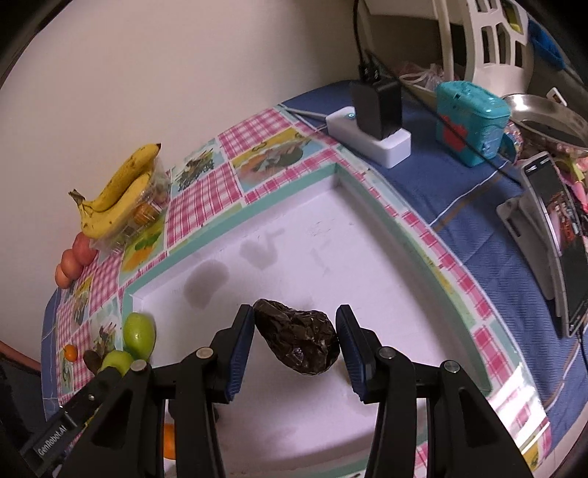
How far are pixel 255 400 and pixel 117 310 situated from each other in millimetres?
258

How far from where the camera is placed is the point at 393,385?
0.06m

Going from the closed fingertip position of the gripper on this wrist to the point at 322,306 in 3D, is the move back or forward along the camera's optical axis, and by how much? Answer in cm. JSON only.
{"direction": "forward", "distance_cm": 4.1}

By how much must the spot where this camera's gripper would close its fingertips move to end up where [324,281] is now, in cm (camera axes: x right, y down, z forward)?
(2.4, -1.3, 5.0)

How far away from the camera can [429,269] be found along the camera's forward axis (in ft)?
0.43

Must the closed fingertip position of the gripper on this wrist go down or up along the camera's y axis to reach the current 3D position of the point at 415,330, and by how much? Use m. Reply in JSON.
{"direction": "down", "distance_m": 0.019}

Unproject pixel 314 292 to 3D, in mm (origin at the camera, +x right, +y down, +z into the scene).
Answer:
(17, 32, 178)

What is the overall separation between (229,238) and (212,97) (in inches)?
12.57

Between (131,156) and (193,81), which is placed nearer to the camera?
(131,156)

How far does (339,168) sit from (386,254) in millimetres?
91

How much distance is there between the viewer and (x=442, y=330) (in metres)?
0.13

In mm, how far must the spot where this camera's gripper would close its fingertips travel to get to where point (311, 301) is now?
47

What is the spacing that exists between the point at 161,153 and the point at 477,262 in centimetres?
52.8

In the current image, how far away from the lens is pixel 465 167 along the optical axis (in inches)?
7.37

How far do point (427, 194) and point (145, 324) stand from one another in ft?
1.03

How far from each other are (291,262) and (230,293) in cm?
6.5

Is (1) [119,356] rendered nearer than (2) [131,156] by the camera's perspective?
Yes

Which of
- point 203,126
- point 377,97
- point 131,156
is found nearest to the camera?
point 377,97

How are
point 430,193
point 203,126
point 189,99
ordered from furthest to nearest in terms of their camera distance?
1. point 203,126
2. point 189,99
3. point 430,193

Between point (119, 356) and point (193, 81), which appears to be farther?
point (193, 81)

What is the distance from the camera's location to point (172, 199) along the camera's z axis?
1.114ft

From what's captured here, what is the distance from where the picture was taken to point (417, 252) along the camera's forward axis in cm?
13.8

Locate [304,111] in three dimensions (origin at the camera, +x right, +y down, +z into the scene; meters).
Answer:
(0.019, -0.240, 0.327)

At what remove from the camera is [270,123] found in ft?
1.14

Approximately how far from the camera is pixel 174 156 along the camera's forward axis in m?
0.39

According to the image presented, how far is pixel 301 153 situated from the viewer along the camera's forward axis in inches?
10.29

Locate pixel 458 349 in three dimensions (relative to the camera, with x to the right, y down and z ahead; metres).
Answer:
(0.114, 0.067, 0.114)
